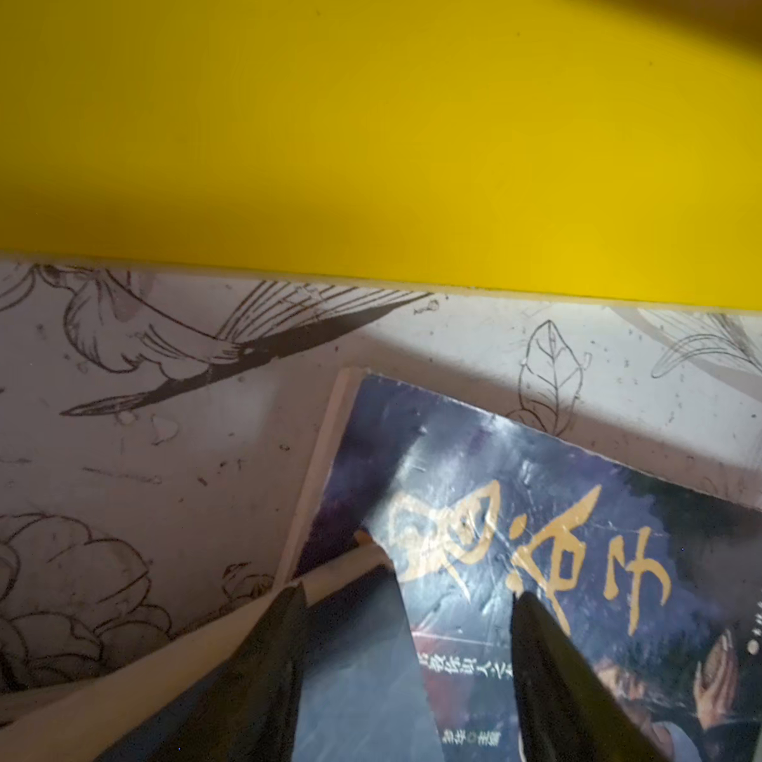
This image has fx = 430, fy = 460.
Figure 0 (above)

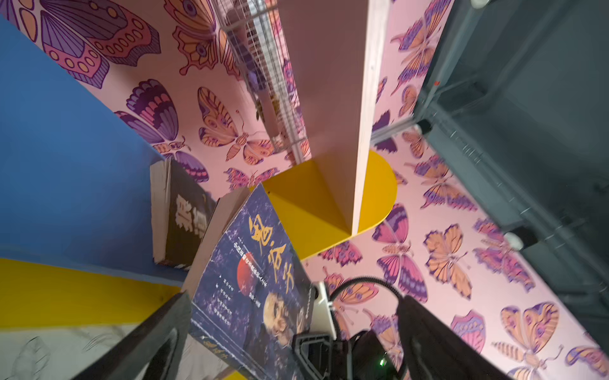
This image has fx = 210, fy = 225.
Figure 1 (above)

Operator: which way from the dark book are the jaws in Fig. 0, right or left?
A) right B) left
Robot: B) left
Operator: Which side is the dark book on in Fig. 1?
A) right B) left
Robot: B) left
